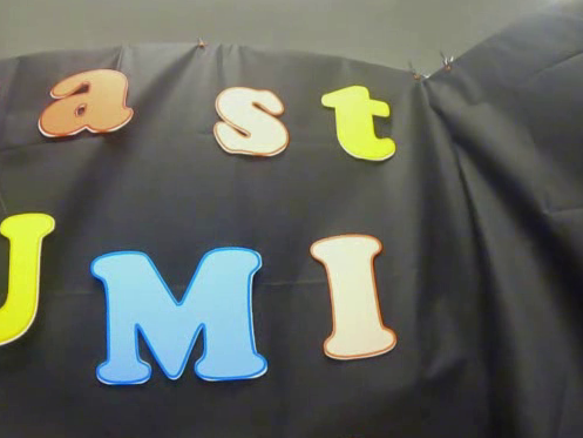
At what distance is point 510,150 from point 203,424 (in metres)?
1.020

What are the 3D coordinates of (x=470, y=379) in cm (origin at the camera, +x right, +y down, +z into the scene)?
(45.9, 41.2, 76.7)

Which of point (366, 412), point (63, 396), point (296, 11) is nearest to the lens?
point (63, 396)

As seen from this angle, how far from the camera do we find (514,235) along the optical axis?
818 mm

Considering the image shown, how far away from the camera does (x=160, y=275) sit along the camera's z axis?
2.226ft

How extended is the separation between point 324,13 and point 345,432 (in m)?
1.627

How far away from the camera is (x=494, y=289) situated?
805 mm

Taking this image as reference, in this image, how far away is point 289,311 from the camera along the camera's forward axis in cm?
72.9

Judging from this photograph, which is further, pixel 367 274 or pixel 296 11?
pixel 296 11

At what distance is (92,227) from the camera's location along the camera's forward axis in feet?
2.210

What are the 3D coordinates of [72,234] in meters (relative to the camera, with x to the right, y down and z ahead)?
(-0.431, 0.018, 0.655)

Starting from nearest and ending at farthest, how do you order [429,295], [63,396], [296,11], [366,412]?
[63,396] → [366,412] → [429,295] → [296,11]

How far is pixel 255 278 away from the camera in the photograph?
0.737m

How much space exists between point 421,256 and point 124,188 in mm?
700

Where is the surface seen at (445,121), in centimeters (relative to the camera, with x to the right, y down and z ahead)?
(48.5, -36.5, 108.4)

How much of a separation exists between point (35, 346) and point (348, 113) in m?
0.998

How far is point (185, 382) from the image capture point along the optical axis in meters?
0.611

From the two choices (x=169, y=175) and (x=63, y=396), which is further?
(x=169, y=175)

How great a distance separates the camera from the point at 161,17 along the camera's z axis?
1252 millimetres

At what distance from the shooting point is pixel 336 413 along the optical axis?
665 millimetres

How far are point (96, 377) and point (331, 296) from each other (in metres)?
0.508

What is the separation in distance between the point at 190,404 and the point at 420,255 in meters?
0.647

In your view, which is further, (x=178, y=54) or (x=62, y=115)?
(x=178, y=54)
